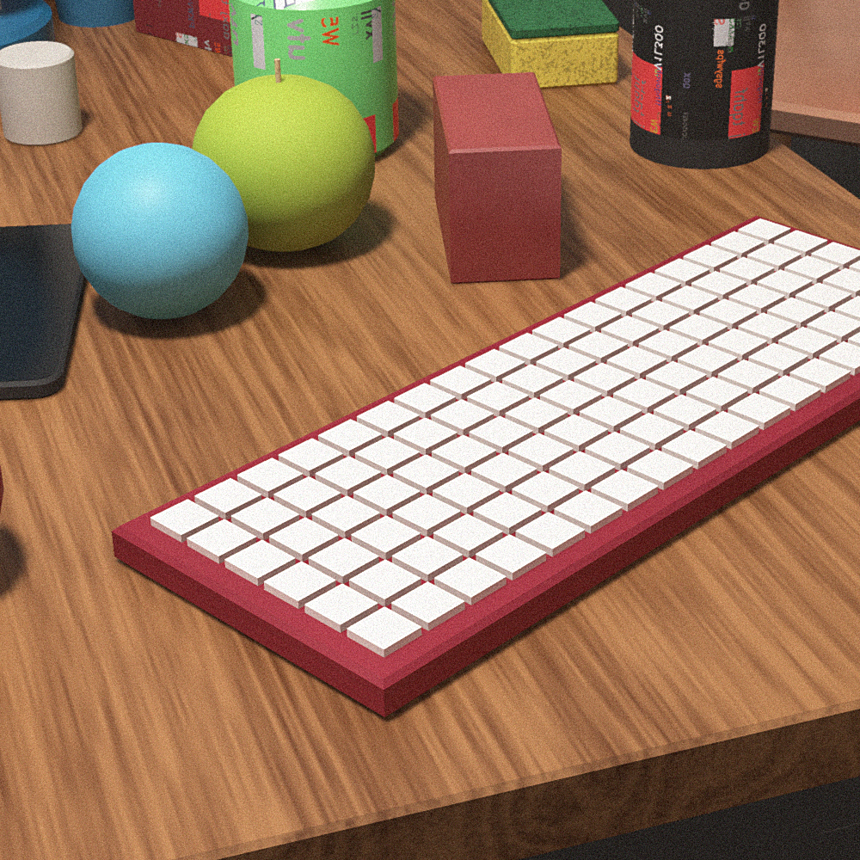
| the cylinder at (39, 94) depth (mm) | 1005 |
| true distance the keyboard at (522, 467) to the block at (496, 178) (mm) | 190 |
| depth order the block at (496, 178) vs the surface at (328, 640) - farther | block at (496, 178) |
